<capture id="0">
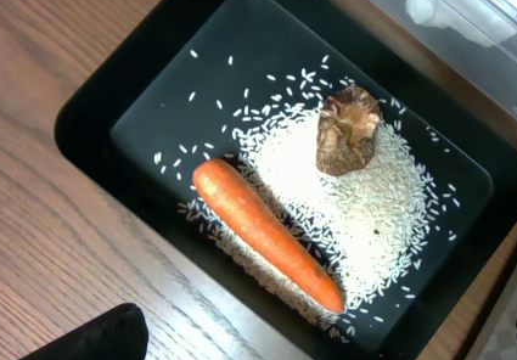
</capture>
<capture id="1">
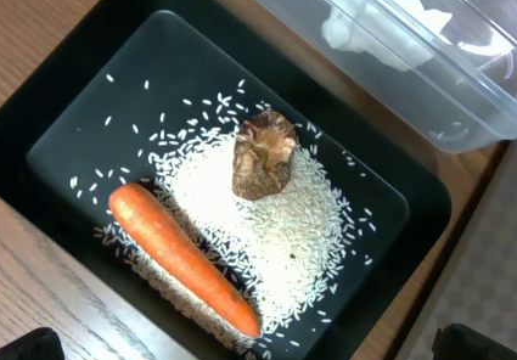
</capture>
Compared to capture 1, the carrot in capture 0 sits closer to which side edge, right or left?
right
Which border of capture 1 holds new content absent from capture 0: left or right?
right
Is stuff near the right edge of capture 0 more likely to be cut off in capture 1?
no
